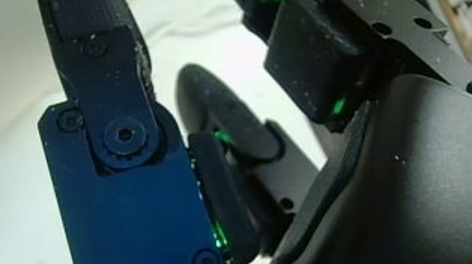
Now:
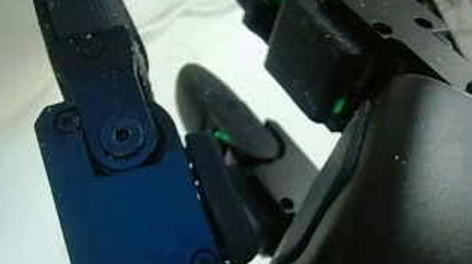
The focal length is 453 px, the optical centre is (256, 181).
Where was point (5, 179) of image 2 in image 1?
out of view
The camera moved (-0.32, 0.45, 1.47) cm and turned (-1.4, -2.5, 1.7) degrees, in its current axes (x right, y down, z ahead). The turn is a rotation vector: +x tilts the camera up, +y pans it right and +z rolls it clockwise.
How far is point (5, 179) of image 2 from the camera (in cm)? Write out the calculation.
In image 1: out of view, so can't triangulate
Depth ≈ 22.5 cm
